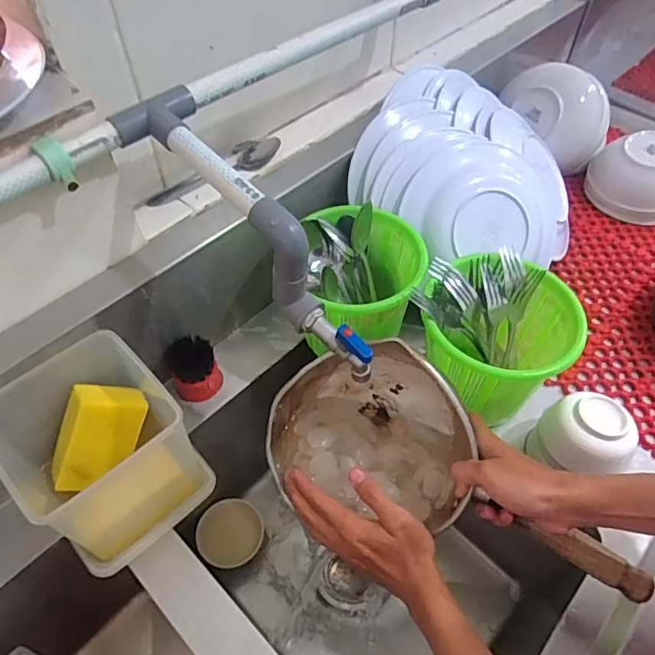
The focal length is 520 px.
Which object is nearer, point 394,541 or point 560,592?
point 394,541

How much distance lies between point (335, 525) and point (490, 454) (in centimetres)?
15.0

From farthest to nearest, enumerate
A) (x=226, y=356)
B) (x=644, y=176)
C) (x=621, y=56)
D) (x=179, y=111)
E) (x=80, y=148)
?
(x=621, y=56) > (x=644, y=176) > (x=226, y=356) > (x=179, y=111) > (x=80, y=148)

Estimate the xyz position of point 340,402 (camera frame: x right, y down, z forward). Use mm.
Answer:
(14, 81, 561)

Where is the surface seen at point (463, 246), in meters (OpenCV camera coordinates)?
(0.172, -0.103, 0.659)

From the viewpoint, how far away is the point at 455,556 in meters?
0.74

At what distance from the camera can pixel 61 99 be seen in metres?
0.41

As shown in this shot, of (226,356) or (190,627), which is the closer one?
(190,627)

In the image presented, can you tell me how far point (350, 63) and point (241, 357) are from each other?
1.354 feet

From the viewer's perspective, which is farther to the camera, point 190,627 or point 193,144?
point 190,627

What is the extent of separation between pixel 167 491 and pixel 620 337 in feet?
1.89

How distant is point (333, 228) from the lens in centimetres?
59.8

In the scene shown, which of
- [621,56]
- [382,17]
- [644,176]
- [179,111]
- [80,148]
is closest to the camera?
[80,148]

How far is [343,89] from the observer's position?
71.2cm

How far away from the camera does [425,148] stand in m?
0.65

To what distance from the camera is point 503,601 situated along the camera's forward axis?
2.354 ft

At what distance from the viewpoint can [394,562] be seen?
0.45 meters

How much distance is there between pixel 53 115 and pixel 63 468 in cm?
31.9

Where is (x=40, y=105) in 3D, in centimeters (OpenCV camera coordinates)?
(-22.4, -17.3, 40.7)

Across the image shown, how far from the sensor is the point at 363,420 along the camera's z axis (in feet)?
1.83

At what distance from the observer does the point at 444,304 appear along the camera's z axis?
56.4 cm

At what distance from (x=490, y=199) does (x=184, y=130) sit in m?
0.37

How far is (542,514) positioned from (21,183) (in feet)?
1.56
